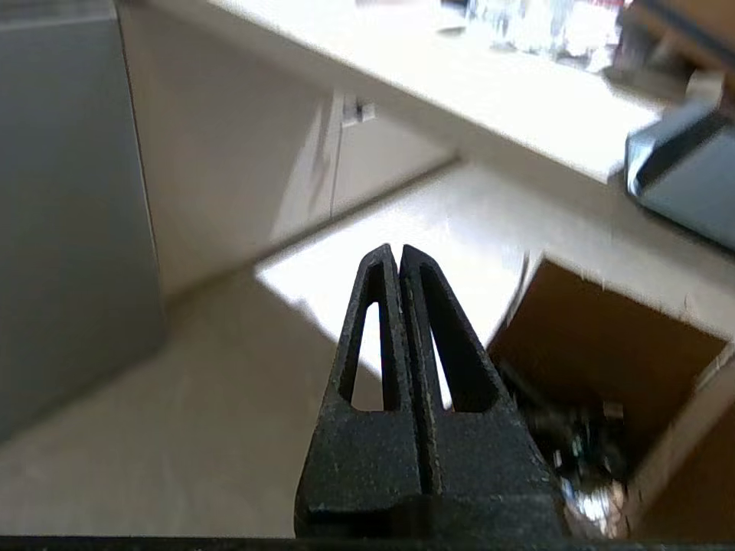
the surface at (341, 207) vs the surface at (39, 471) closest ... surface at (39, 471)
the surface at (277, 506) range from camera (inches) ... 36.6
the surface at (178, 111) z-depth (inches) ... 40.4
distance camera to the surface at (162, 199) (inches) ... 43.1
